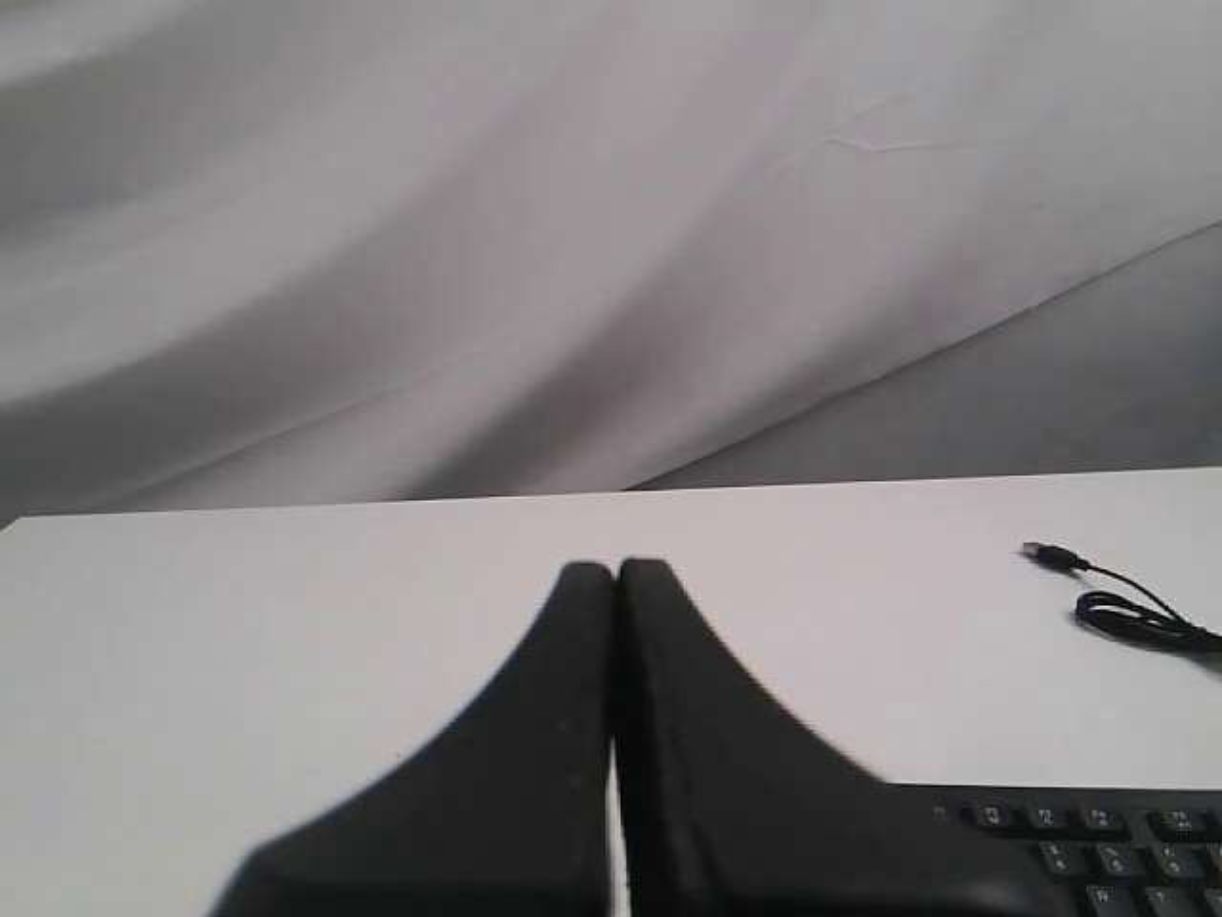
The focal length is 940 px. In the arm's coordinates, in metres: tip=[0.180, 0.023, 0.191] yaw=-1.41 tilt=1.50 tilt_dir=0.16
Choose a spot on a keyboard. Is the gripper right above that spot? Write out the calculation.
Keyboard: at (1098, 841)
Where the gripper would land: below the image
Offset right in the image ≈ 0.124 m
Offset up in the image ≈ 0.092 m
Image right, in the arm's axes = (cos(yaw), sin(yaw)) = (cos(-1.41), sin(-1.41)) = (0.160, -0.987)
Image up, in the arm's axes = (-sin(yaw), cos(yaw)) = (0.987, 0.160)
Move = offset right × image right + offset up × image up = 0.124 × (0.160, -0.987) + 0.092 × (0.987, 0.160) = (0.111, -0.108) m
Target = tip + move = (0.180, 0.023) + (0.111, -0.108) = (0.291, -0.085) m
Length of the move = √(0.111² + (-0.108)²) = 0.155 m
Lined up (within 0.02 m)? 0.155 ≥ 0.02, so no
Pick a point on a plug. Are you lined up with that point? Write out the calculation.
Plug: at (1049, 558)
Where the gripper would land: below the image
Offset right in the image ≈ 0.191 m
Offset up in the image ≈ 0.271 m
Image right, in the arm's axes = (cos(yaw), sin(yaw)) = (cos(-1.41), sin(-1.41)) = (0.160, -0.987)
Image up, in the arm's axes = (-sin(yaw), cos(yaw)) = (0.987, 0.160)
Move = offset right × image right + offset up × image up = 0.191 × (0.160, -0.987) + 0.271 × (0.987, 0.160) = (0.298, -0.145) m
Target = tip + move = (0.180, 0.023) + (0.298, -0.145) = (0.478, -0.122) m
Length of the move = √(0.298² + (-0.145)²) = 0.331 m
Lined up (within 0.02 m)? 0.331 ≥ 0.02, so no
